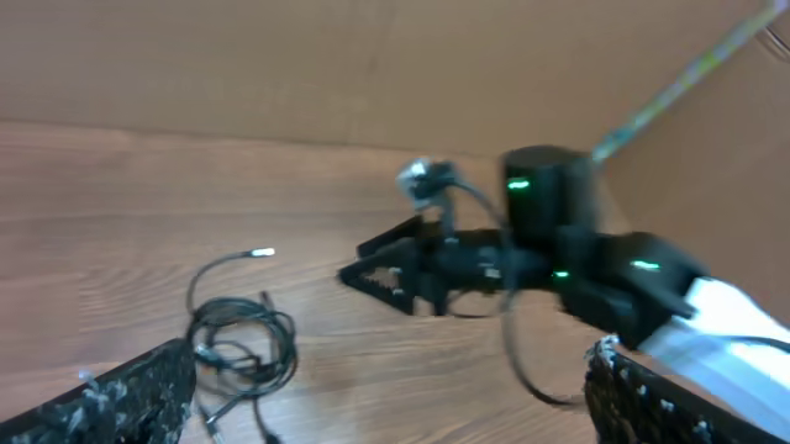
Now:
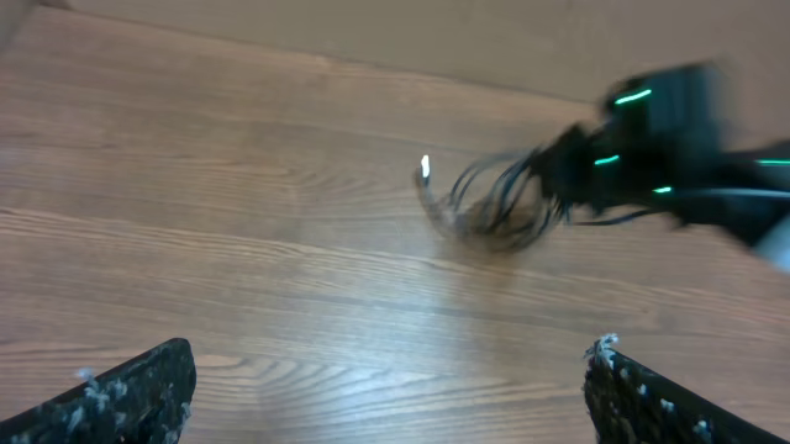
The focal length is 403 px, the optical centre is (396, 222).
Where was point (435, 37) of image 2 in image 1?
[248, 104]
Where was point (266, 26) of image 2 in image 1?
[34, 103]
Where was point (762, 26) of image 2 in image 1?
[525, 83]
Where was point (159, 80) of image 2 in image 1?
out of view
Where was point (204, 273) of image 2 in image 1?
out of view
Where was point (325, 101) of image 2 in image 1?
[129, 183]
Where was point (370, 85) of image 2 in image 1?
[184, 158]
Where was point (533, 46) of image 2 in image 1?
[349, 106]
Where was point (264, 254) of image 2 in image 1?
[63, 386]
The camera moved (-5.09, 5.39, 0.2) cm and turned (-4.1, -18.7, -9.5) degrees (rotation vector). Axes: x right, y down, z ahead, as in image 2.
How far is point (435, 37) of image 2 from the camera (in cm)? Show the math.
In image 1: (248, 104)
Lens distortion: small
Corrected for the turn = (248, 104) rotated by (4.1, 18.7, 9.5) degrees = (406, 68)
Parallax in y = 68 - 37 = 31 px
Pixels from centre = 68 - 222 = -154 px
Depth = (focal length * move down - pixels from centre * move ahead) / parallax = (403 * 5.39 - (-154) * 0.2) / 31 = (2172.17 - (-30.8)) / 31 = 2202.97 / 31 = 71.1 cm
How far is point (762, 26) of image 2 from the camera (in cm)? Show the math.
In image 1: (525, 83)
Lens distortion: small
Corrected for the turn = (525, 83) rotated by (4.1, 18.7, 9.5) degrees = (732, 60)
Parallax in y = 60 - 26 = 34 px
Pixels from centre = 60 - 222 = -162 px
Depth = (focal length * move down - pixels from centre * move ahead) / parallax = (403 * 5.39 - (-162) * 0.2) / 34 = (2172.17 - (-32.4)) / 34 = 2204.57 / 34 = 64.8 cm
